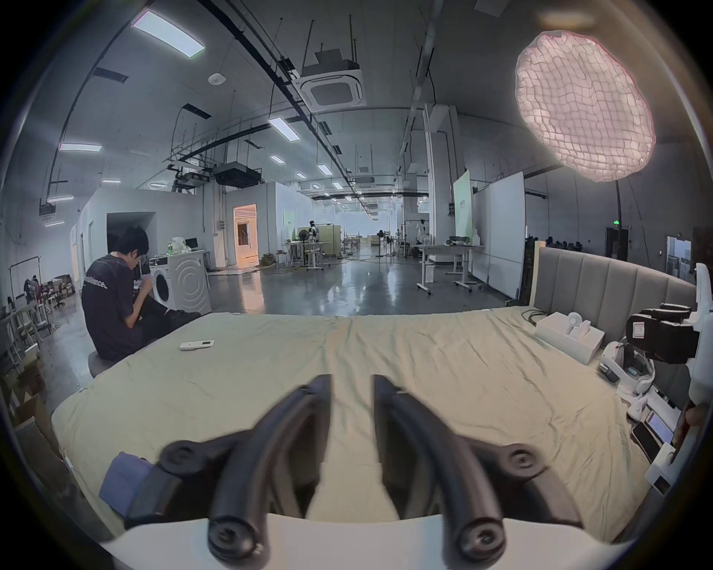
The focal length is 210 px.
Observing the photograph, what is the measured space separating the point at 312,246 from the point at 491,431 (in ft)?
21.467

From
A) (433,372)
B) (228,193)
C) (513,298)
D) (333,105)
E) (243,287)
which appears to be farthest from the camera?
(228,193)

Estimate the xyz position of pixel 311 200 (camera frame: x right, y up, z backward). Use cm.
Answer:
(-165.8, 315.3, -722.3)

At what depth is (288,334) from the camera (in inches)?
32.99

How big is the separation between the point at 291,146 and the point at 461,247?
252.41 inches

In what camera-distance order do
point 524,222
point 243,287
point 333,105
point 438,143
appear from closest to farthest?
point 524,222
point 333,105
point 243,287
point 438,143

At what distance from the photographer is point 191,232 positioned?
227.53 inches

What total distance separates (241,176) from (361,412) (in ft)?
25.003

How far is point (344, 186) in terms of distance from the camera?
734.6cm

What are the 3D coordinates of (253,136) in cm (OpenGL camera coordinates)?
(-337.2, 489.6, -519.5)

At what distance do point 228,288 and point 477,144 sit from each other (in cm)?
812.8

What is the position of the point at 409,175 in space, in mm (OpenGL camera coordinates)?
(1902, 3965, -6736)

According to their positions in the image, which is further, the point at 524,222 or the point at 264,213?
the point at 264,213

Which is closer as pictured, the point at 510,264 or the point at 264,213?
the point at 510,264

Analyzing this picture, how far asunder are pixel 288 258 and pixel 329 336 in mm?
6353

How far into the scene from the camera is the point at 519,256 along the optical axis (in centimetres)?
229.3

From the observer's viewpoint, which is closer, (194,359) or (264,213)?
(194,359)

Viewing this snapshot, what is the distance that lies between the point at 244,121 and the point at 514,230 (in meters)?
6.157

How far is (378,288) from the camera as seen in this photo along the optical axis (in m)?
3.615

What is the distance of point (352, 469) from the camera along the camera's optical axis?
28.0 centimetres

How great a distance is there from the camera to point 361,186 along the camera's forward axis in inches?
287.48

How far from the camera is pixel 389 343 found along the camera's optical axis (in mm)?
753

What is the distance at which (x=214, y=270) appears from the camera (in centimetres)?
630.3
